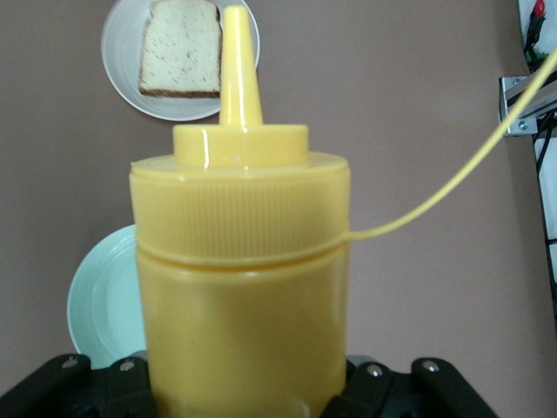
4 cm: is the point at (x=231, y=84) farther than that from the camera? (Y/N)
Y.
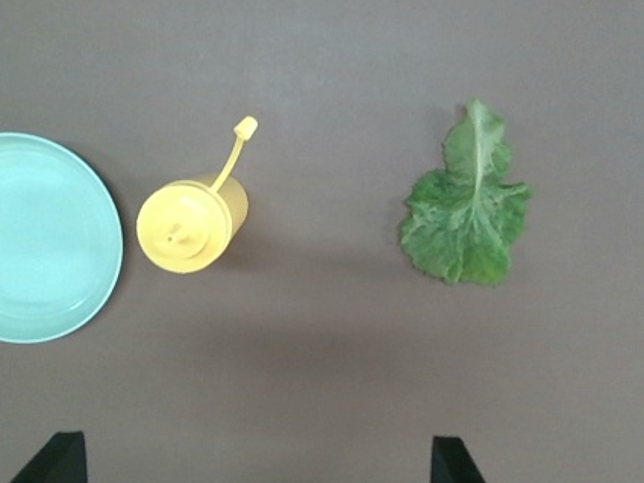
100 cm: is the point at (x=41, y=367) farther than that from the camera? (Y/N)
N.
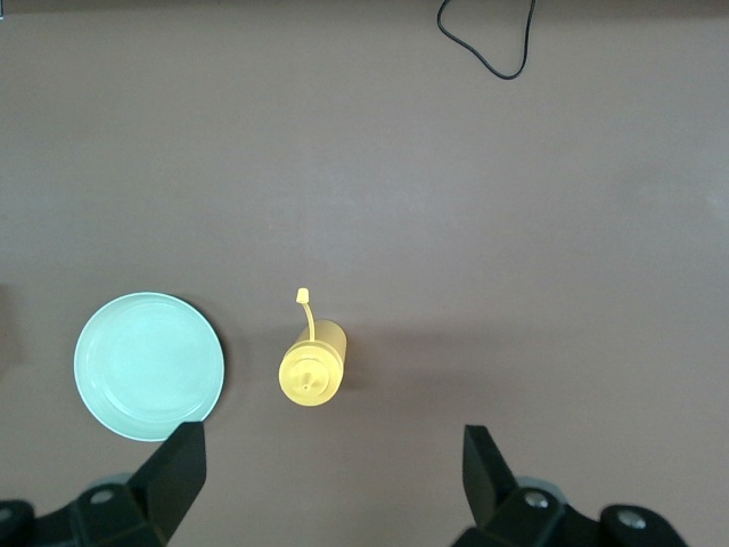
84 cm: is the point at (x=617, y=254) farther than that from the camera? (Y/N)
N.
